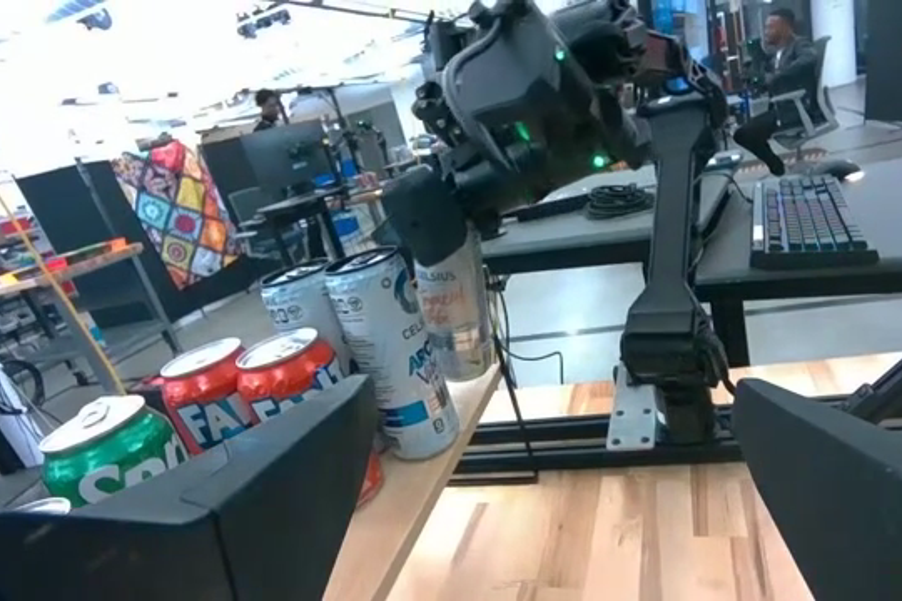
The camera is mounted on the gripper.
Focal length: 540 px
Measured at the fingertips, my distance to the silver can at column 296, row 301 is 0.31 m.
In the pointing direction, the distance still to close between the jaws and the red can at column 289, row 366 is 0.21 m.
Measured left/right from the fingertips, the green can at column 114, row 444 sits 0.23 m left.
Looking down the gripper's axis, the fingertips are behind the canned beverage at column 371, row 286 by 0.25 m.
The gripper's remaining advance to be level with the green can at column 114, row 444 is 0.15 m.
In image space, the end effector points at the green can at column 114, row 444 after moving down.
To reach the red can at column 289, row 366, the hand has to go left.
